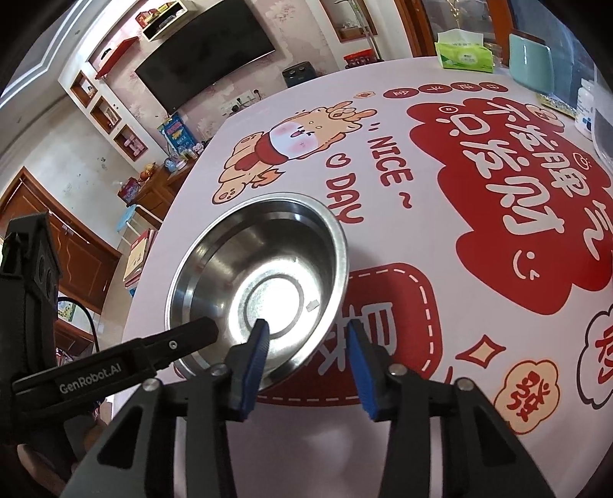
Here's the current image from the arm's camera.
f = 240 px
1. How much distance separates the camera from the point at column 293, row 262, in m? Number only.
0.196
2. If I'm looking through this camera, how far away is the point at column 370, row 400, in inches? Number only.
2.7
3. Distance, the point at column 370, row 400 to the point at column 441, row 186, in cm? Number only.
19.2
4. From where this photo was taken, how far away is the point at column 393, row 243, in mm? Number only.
175
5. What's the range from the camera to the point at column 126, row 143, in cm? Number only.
166.2
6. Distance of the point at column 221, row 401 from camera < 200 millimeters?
yes
